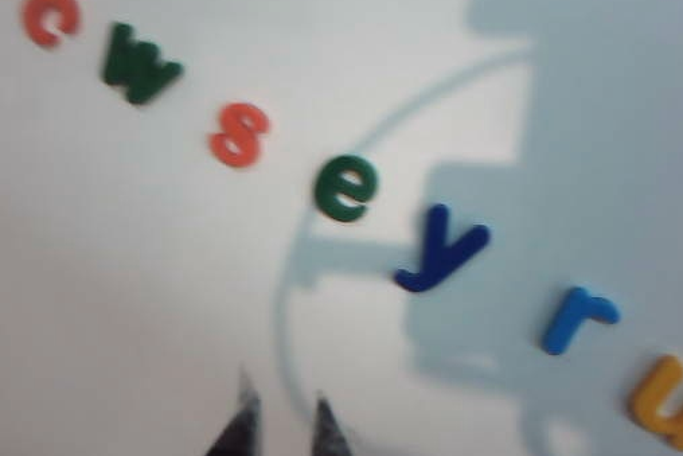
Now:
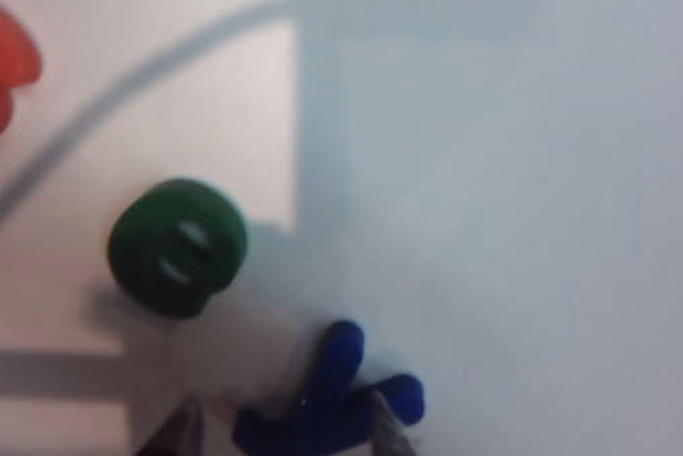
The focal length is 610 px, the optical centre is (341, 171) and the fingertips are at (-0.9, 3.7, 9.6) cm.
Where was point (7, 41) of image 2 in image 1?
[256, 117]
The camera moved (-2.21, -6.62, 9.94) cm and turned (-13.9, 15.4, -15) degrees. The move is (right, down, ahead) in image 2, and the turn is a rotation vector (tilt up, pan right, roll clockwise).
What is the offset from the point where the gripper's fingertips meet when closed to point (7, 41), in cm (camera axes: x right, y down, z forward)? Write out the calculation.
Match in image 1: (256, 117)
Lens distortion: small
Corrected for the turn = (256, 117) rotated by (13.9, -15.4, 15) degrees = (109, -95)
Disparity in y = -95 − 41 = -136 px
Pixels from centre = -95 − 171 = -266 px
Depth = (focal length × move down − pixels from centre × move ahead) ÷ disparity = (610 × (-6.62) − (-266) × 9.94) ÷ (-136) = (-4038.2 − (-2644.04)) ÷ (-136) = -1394.16 ÷ (-136) = 10.3 cm
Right of the camera = (x − centre x) × depth ÷ focal length = (7 − 341) × 10.3 ÷ 610 = -5.6 cm
Down from the camera = (y − centre y) × depth ÷ focal length = (41 − 171) × 10.3 ÷ 610 = -2.2 cm
Offset = (right, down, depth) − fingertips = (-5.6, -2.2, 10.3) − (-0.9, 3.7, 9.6) = (-4.7, -5.9, 0.7) cm
Would the fingertips close on that exact spot? no
